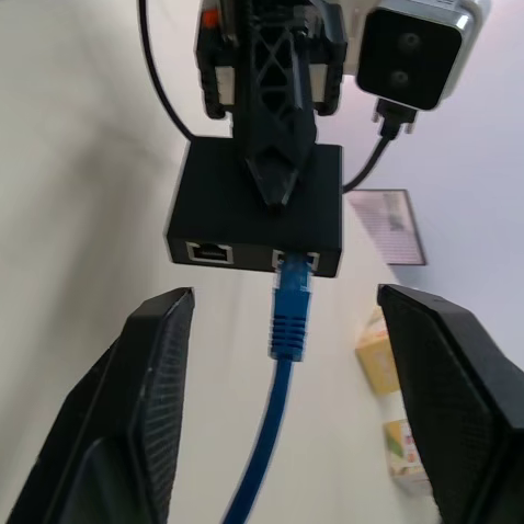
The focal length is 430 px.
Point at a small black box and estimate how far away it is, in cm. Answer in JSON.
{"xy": [221, 227], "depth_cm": 13.5}
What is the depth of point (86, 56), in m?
0.280
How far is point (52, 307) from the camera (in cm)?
18.8
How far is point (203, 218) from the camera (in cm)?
13.7
